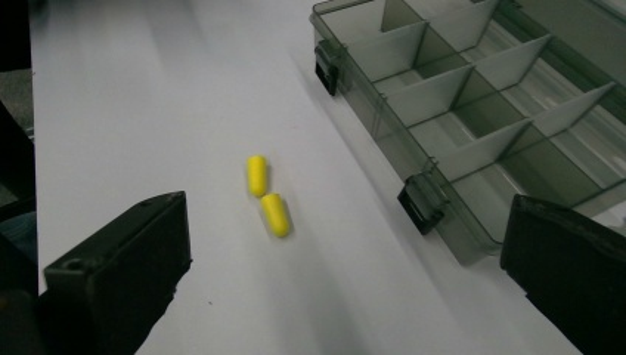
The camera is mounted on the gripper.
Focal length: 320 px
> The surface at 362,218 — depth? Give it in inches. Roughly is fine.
8 inches.
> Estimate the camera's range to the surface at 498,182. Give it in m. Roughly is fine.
0.20 metres.
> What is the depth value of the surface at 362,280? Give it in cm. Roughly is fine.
17 centimetres.
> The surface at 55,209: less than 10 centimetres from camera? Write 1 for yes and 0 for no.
0
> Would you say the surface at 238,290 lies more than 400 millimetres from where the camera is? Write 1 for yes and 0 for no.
0
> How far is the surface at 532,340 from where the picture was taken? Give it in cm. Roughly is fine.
16 centimetres.
